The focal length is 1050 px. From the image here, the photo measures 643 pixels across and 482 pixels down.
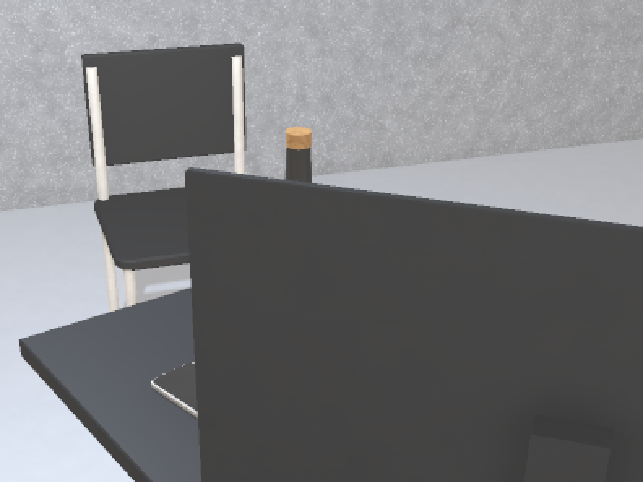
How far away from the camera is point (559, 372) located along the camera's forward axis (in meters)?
0.730

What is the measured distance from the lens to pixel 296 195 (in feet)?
2.410

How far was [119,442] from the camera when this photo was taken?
1.177 meters

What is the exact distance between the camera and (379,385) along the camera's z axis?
77.9 cm
